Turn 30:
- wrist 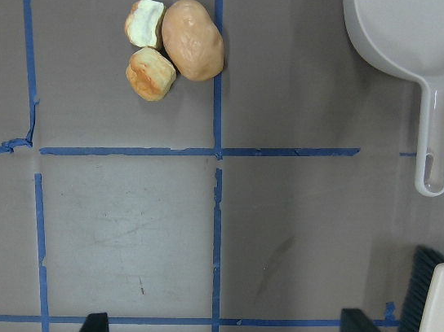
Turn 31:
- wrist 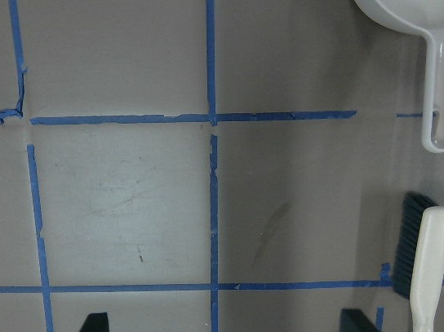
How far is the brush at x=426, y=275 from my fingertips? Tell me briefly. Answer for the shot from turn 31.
The brush at x=426, y=275 sits 428mm from the gripper's fingertips.
